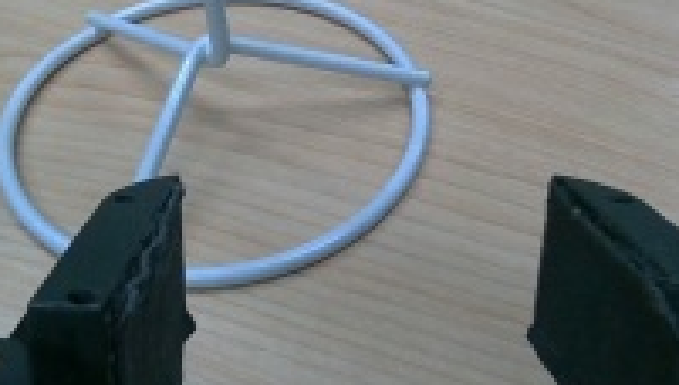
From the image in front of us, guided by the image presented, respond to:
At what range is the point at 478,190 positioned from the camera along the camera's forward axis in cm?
21.0

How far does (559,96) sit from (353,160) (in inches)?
2.84

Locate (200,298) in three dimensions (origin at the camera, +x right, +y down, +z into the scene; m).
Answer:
(-0.035, 0.027, 0.186)

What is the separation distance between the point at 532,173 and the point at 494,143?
0.015m

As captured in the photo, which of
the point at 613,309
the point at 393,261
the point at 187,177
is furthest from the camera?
the point at 187,177

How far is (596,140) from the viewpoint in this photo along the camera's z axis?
224 mm

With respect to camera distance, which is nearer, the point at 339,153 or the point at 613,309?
the point at 613,309

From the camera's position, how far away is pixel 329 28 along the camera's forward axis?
264mm

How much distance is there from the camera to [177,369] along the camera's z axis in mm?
98

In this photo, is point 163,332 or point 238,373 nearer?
point 163,332

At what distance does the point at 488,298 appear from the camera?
0.186 m

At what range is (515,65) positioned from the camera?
9.76 inches

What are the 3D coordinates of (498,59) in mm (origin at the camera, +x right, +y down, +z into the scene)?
(53, -45, 251)

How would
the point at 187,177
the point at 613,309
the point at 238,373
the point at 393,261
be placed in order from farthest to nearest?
the point at 187,177
the point at 393,261
the point at 238,373
the point at 613,309

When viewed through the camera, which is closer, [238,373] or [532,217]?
[238,373]

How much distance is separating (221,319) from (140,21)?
136 mm

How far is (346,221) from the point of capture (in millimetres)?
202

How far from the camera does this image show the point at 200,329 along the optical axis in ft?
0.589

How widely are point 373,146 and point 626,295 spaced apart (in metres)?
0.143

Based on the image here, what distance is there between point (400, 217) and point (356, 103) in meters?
0.049

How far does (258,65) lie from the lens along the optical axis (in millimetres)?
248

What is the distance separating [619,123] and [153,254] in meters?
0.181

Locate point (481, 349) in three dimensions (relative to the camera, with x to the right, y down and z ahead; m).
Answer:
(0.033, 0.037, 0.176)
